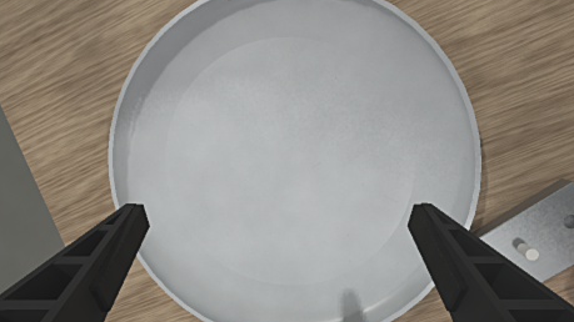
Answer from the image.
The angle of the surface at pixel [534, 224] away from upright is 90 degrees.
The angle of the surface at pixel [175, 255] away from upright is 68 degrees.
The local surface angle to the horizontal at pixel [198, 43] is 21 degrees.
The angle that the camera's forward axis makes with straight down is 10 degrees.
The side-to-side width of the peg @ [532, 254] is 0.007 metres.
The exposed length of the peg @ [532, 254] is 0.009 metres.
